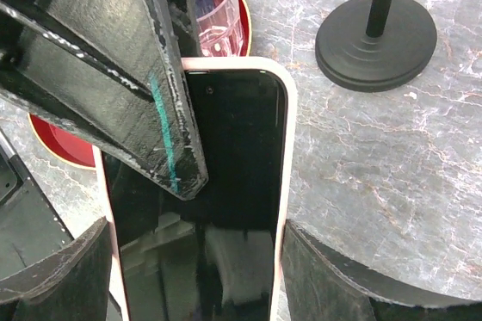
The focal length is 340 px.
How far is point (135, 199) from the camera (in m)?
0.135
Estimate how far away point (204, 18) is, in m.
0.334
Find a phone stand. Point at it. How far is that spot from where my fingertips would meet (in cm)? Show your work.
Where the fingertips would meet: at (200, 228), depth ≈ 14.9 cm
Phone stand: at (375, 58), depth ≈ 32.7 cm
Ahead = object depth − fingertip depth = 32.7 − 14.9 = 17.8 cm
Right of the fingertips ≈ 16.9 cm
Down from the fingertips ≈ -14.2 cm
Straight-line distance = √(ahead² + right² + down²) = √(17.8² + 16.9² + (-14.2)²) = 28.4 cm
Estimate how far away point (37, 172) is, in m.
0.427
